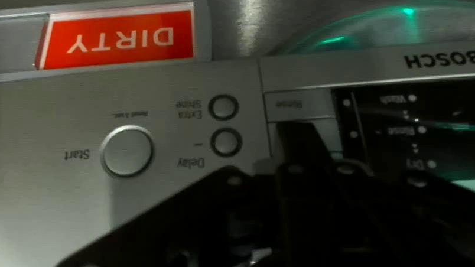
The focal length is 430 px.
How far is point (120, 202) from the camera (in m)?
0.171
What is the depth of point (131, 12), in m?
0.236
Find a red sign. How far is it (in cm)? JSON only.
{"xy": [120, 37], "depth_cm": 22.6}
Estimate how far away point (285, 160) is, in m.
0.142
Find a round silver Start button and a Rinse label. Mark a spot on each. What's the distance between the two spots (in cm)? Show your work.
Round silver Start button: at (127, 151), depth ≈ 18.1 cm
Rinse label: at (300, 104), depth ≈ 18.7 cm
Gap across the image ≈ 7.6 cm
Depth gap = 18.7 - 18.1 = 0.6 cm
Straight-line distance = √(gap across the image² + depth gap²) = √(7.6² + 0.6²) = 7.6 cm
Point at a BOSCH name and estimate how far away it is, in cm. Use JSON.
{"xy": [445, 61], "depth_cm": 19.4}
